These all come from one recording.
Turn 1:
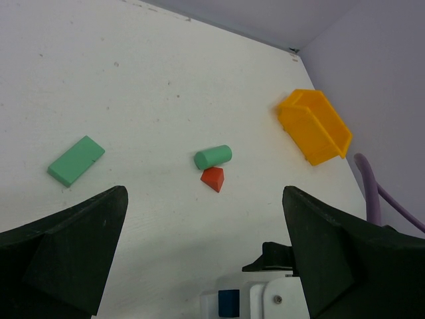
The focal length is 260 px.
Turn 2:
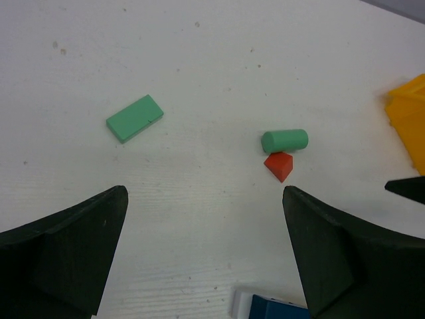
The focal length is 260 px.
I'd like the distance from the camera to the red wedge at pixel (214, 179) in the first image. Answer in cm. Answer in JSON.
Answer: {"value_cm": 40.9}
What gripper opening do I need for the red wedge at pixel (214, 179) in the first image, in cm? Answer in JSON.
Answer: {"value_cm": 3.7}
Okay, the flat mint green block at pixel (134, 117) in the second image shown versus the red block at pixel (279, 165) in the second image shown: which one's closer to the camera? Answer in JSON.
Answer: {"value": "flat mint green block"}
